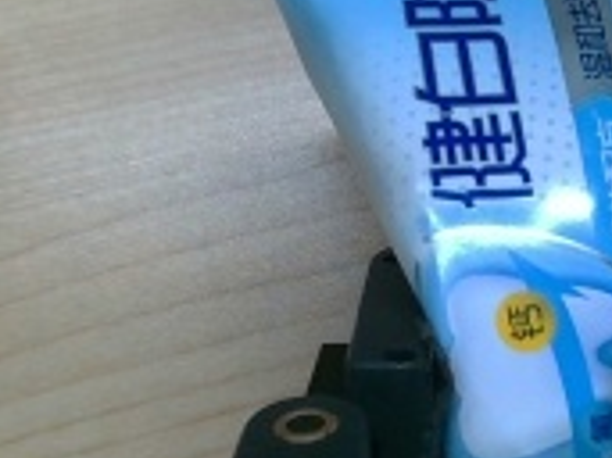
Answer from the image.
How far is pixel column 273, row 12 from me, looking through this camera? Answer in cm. approximately 15.1 cm
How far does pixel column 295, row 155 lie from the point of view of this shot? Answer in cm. approximately 14.4 cm
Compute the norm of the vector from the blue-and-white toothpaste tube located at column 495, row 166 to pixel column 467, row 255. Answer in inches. approximately 0.4 in
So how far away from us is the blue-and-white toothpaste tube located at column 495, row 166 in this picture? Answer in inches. approximately 3.2 in
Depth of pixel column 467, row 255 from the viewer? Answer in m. approximately 0.081 m
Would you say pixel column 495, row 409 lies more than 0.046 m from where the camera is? yep
